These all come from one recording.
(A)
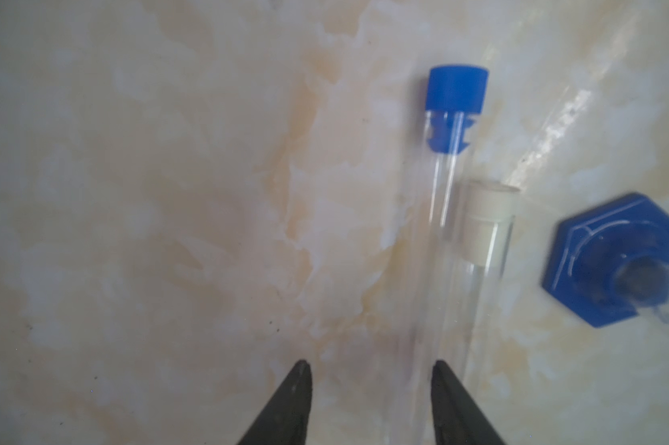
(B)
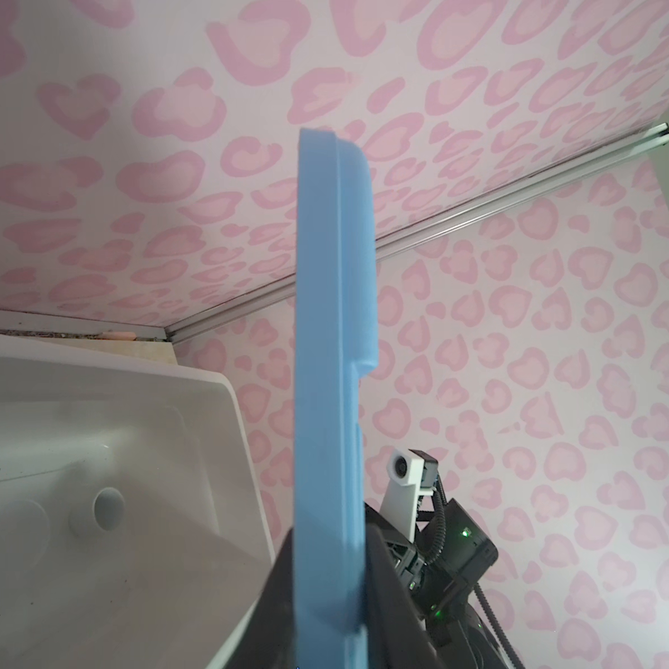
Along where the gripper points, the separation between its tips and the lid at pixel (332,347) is 0.7 cm.
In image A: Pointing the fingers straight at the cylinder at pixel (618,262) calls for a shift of 7.7 cm to the right and 4.1 cm up.
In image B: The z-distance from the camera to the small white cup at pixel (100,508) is 39.8 cm.
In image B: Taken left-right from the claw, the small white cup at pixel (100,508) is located 24.0 cm to the left.
